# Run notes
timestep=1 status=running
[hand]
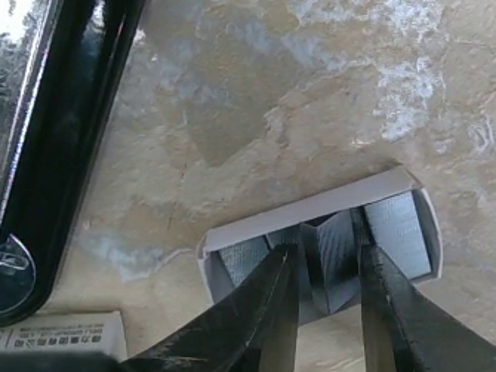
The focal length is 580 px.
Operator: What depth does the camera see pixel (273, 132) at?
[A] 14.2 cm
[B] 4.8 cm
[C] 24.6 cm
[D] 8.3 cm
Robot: [A]
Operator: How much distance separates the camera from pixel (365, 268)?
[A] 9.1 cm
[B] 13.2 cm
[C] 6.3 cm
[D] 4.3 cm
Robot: [B]
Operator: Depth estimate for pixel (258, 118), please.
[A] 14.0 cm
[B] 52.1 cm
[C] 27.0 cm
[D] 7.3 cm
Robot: [A]
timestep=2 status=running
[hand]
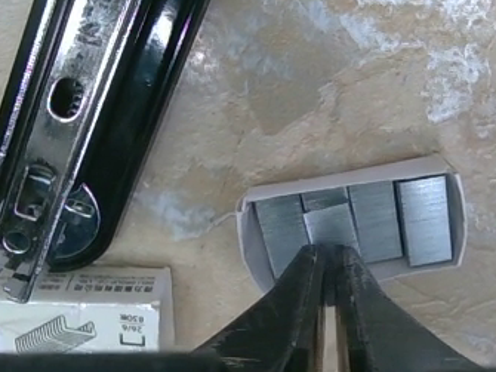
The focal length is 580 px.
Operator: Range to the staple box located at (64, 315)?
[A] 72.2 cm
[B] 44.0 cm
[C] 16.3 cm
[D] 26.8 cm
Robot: [C]
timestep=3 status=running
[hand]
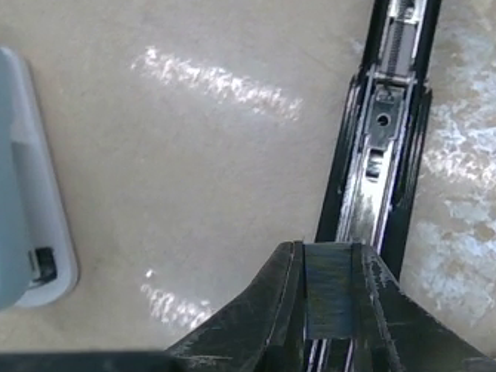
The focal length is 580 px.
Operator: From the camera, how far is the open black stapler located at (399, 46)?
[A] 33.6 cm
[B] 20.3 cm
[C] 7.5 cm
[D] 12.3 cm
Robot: [B]
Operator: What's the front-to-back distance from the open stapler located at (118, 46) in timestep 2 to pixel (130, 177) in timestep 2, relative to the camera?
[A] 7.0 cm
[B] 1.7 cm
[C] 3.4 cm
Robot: [C]
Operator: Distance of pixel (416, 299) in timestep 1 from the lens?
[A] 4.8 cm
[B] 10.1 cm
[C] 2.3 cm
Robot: [B]
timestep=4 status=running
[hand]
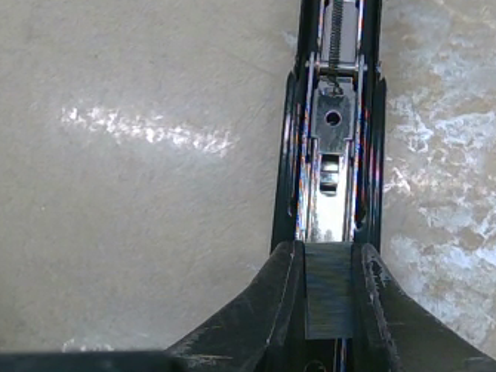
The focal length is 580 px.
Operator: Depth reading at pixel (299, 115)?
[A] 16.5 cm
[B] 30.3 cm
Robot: [A]
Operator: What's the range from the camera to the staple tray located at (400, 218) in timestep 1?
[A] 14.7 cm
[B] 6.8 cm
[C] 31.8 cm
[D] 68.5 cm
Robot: [A]
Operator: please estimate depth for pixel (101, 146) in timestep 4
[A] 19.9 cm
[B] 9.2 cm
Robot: [A]
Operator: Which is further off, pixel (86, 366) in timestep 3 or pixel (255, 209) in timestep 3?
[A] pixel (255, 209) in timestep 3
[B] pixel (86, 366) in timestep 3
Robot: [A]
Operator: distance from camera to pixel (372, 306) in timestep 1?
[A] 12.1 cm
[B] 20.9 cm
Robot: [A]
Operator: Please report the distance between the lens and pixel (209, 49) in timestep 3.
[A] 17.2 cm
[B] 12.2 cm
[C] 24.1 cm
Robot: [C]
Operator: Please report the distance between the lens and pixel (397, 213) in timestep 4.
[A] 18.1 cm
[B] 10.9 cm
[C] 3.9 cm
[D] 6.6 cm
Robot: [A]
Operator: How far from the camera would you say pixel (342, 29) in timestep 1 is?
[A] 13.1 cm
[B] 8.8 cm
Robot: [A]
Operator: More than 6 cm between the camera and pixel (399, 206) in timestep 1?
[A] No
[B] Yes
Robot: [B]
